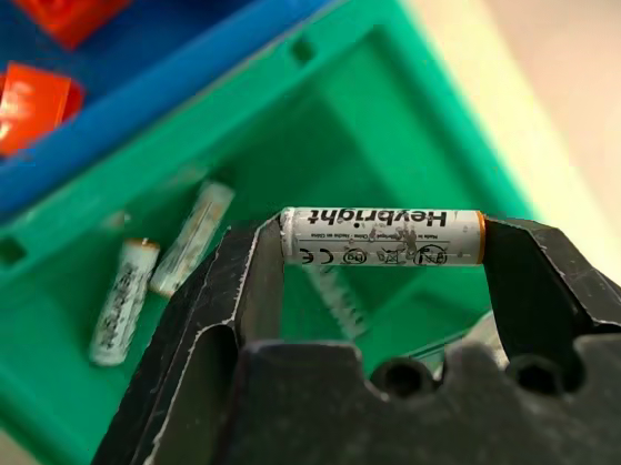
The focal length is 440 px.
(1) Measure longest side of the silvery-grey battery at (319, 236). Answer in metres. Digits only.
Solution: 0.047
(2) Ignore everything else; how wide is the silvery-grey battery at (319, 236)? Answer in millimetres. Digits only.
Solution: 14
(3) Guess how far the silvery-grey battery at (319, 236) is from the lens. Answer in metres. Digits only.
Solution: 0.103
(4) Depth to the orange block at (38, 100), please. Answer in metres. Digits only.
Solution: 0.144
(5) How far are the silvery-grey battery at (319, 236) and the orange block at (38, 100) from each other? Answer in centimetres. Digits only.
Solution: 11.4
